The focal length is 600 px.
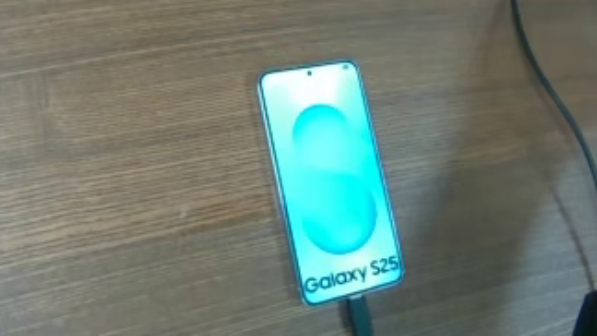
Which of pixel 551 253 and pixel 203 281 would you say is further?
pixel 551 253

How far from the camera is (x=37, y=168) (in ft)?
1.091

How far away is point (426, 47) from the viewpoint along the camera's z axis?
0.424 m

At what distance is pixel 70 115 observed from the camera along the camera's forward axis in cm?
34.1

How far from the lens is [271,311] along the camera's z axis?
0.367m

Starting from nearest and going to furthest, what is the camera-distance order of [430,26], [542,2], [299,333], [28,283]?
[28,283]
[299,333]
[430,26]
[542,2]

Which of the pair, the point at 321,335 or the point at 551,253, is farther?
the point at 551,253

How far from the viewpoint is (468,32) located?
1.437ft

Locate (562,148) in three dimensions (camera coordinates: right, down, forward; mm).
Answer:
(199, -15, 453)

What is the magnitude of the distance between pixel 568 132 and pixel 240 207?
262 mm

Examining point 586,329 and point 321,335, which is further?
point 321,335

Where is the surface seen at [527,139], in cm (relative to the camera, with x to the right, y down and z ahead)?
(16.9, -2.2, 44.4)

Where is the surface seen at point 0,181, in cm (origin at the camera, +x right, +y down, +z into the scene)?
(-16.3, 0.7, 32.6)

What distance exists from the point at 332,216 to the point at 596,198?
0.719ft

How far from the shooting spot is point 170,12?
1.201 feet

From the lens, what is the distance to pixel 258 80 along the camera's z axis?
379 mm

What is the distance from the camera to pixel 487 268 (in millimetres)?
420

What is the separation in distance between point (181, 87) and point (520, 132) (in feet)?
0.817

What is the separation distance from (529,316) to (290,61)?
9.51 inches

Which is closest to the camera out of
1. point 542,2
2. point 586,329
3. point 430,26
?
point 586,329

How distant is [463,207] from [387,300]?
8.4 cm

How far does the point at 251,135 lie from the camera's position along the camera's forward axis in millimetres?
374

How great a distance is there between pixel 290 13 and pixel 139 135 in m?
0.128
